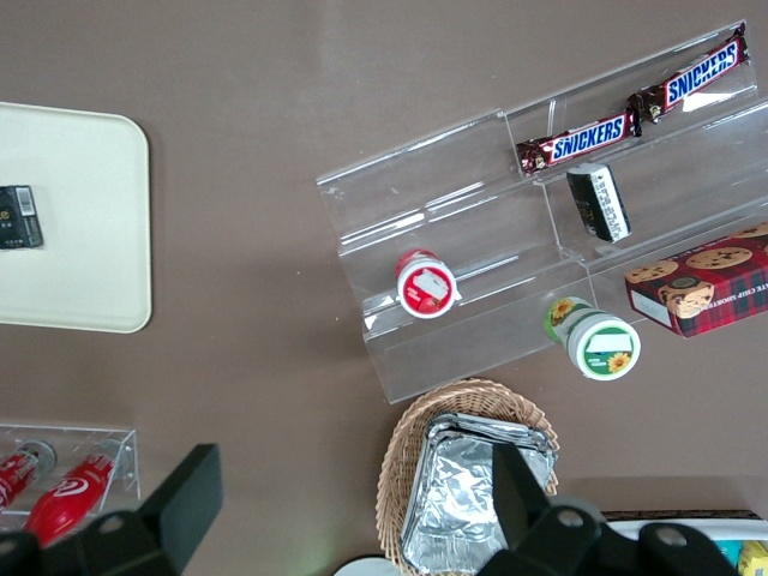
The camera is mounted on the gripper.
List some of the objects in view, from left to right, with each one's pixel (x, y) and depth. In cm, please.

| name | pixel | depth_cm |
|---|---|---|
| white round container | [426, 288] | 40.7 |
| foil-wrapped package | [451, 525] | 56.6 |
| wicker basket | [472, 396] | 61.1 |
| clear plastic organizer tray | [514, 243] | 57.7 |
| chocolate candy bar | [535, 155] | 49.9 |
| small black box | [594, 191] | 44.0 |
| white round container | [603, 346] | 36.6 |

